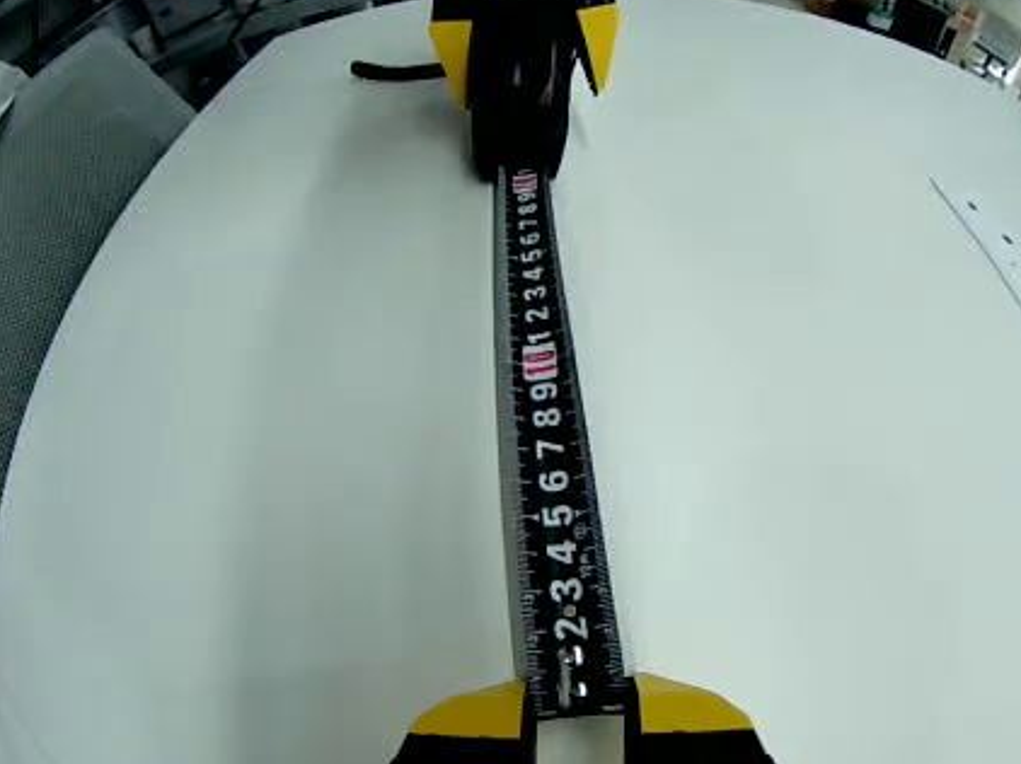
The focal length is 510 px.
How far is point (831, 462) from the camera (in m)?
0.159
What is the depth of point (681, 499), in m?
0.151
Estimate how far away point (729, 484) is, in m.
0.154
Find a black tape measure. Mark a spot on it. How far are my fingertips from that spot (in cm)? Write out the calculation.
Where the fingertips would meet: pixel (600, 676), depth: about 12.5 cm
Black tape measure: pixel (572, 656), depth: about 11.6 cm
Ahead = object depth - fingertip depth = 11.6 - 12.5 = -0.9 cm
Right of the fingertips: about -0.7 cm
Down from the fingertips: about -1.0 cm
Straight-line distance = sqrt(ahead^2 + right^2 + down^2) = sqrt((-0.9)^2 + (-0.7)^2 + (-1.0)^2) = 1.5 cm
